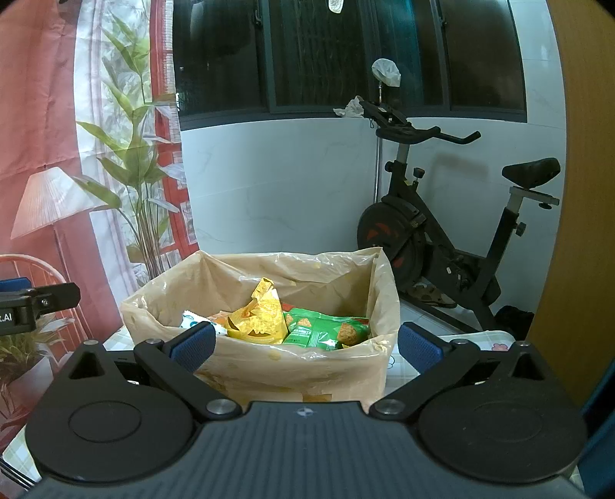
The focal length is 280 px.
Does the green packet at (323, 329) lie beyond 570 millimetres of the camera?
no
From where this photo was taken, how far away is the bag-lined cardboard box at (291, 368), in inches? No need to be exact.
about 9 inches
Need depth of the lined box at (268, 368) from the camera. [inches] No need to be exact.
about 9 inches
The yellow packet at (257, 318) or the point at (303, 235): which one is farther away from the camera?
the point at (303, 235)
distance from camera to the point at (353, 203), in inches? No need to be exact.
about 64 inches
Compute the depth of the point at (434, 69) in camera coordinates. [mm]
about 1287 millimetres
